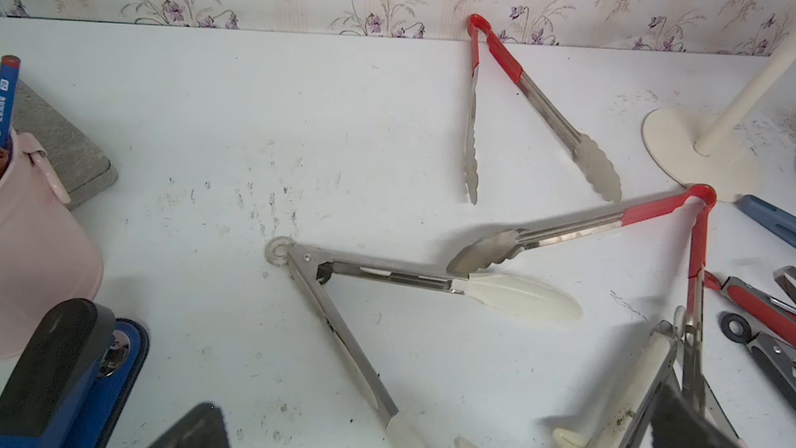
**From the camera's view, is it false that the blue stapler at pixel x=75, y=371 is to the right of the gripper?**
yes

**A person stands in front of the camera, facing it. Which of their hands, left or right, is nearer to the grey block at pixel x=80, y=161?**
right

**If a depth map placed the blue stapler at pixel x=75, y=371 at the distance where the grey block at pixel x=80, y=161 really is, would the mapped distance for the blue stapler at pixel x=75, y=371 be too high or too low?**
too high

